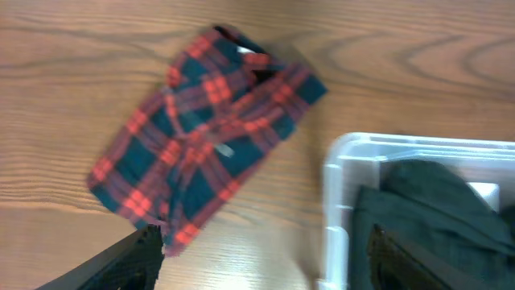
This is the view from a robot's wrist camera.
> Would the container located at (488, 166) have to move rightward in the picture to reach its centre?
No.
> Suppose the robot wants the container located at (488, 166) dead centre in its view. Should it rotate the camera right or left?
Right.
